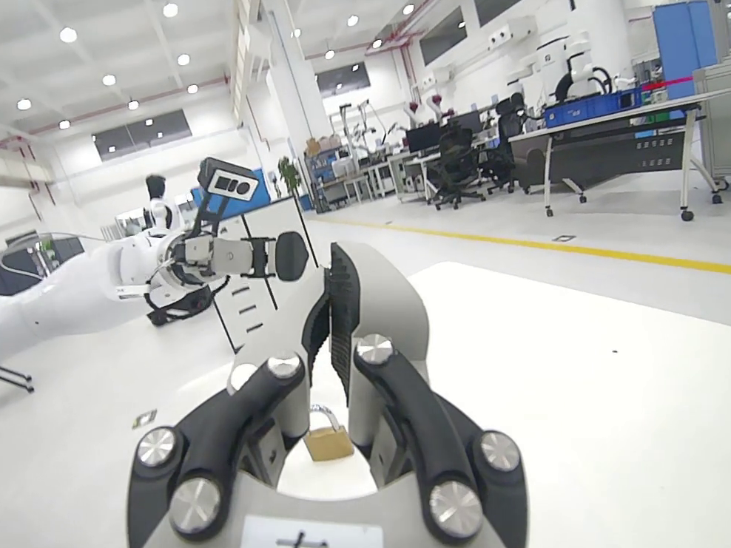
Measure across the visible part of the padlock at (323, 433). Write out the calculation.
Real span ≈ 4.1 cm
Edges: (305, 443), (341, 425)
Span in pixels = sqrt((341 - 305)^2 + (443 - 425)^2) = 40 px
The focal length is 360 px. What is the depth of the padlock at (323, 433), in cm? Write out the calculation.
Depth = focal length * real span / span in pixels = 360 * 4.1 / 40 = 36.9 cm
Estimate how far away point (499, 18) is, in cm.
565.0
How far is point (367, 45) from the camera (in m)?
6.631
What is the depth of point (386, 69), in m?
6.798
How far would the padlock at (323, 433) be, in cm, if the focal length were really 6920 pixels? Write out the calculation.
Depth = focal length * real span / span in pixels = 6920 * 4.1 / 40 = 709.3 cm
